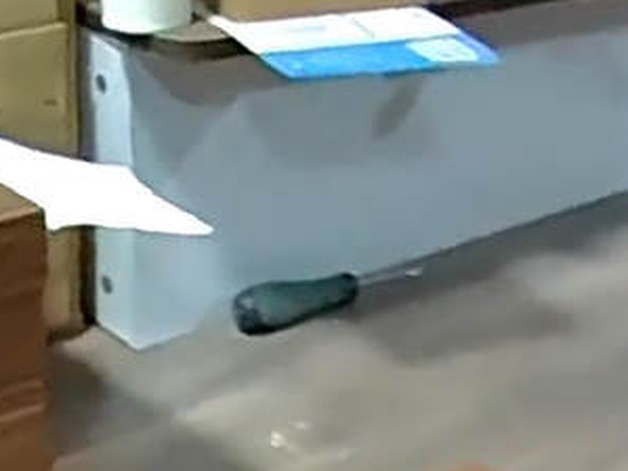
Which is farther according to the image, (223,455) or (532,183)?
(532,183)

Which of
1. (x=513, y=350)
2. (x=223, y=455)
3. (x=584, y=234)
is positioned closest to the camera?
(x=223, y=455)

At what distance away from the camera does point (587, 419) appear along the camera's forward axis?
0.88m

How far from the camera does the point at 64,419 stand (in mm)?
862

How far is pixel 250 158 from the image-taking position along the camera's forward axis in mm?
1006

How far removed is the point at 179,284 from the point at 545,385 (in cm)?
27.3

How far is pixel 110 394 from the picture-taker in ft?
2.97

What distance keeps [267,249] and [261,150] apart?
0.451ft

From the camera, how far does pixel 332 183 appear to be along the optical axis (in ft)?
3.57

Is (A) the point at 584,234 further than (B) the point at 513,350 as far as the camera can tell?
Yes

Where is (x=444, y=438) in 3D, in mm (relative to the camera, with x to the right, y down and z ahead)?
(80, 125, 828)

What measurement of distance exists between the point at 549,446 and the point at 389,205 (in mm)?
353

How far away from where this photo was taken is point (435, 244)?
4.002 feet

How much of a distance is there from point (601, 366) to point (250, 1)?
356mm

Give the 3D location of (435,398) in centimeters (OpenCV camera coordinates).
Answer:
(8.0, 10.8, 88.7)

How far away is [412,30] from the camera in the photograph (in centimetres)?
85.3

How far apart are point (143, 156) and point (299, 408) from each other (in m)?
0.22

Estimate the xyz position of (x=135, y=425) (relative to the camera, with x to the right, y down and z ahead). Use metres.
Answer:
(-0.120, 0.128, 0.876)

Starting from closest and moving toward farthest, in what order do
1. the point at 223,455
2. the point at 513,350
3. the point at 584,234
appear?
1. the point at 223,455
2. the point at 513,350
3. the point at 584,234

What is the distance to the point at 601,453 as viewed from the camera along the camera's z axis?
2.763ft

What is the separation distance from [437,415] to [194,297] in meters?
0.22

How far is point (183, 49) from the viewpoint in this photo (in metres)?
0.84

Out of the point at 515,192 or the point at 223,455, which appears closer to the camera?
the point at 223,455
